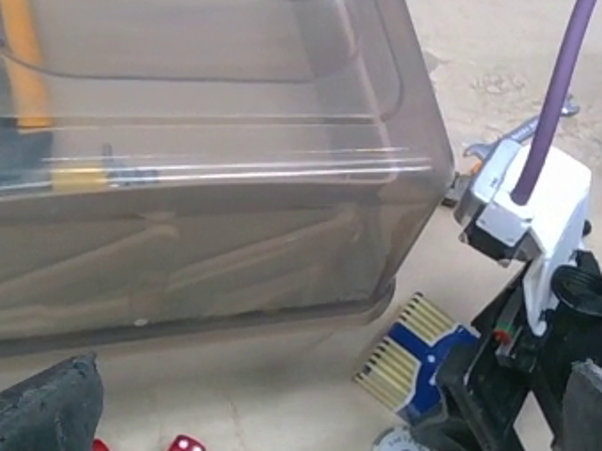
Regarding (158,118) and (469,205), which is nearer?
(158,118)

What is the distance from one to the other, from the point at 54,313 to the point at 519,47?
478mm

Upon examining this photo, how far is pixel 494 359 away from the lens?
0.340m

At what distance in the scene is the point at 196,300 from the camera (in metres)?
0.304

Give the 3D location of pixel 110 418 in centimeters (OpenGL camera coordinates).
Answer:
(-9.7, -10.0, -40.0)

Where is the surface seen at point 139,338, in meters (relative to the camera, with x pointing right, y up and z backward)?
(-0.063, -0.045, -0.308)

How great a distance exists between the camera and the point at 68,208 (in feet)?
0.787

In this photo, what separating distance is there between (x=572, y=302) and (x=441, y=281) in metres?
0.162

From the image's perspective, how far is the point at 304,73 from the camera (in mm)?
270

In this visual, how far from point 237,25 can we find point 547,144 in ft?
0.449

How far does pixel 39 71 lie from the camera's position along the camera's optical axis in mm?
244

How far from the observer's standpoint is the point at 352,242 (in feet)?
0.945

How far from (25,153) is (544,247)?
0.201 meters

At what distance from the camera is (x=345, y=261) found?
0.300 meters

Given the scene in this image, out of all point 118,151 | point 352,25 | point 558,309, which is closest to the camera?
point 118,151

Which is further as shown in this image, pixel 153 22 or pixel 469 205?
pixel 469 205

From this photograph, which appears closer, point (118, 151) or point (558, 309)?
point (118, 151)

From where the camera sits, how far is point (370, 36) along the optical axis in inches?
11.22

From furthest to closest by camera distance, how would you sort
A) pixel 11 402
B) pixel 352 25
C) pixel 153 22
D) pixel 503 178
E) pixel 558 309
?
1. pixel 558 309
2. pixel 503 178
3. pixel 352 25
4. pixel 153 22
5. pixel 11 402

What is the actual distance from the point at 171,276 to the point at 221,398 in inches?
6.11

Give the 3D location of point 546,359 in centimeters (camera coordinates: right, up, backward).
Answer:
(11.2, -6.1, -33.9)

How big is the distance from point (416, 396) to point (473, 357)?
0.388ft

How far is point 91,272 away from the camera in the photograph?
271mm
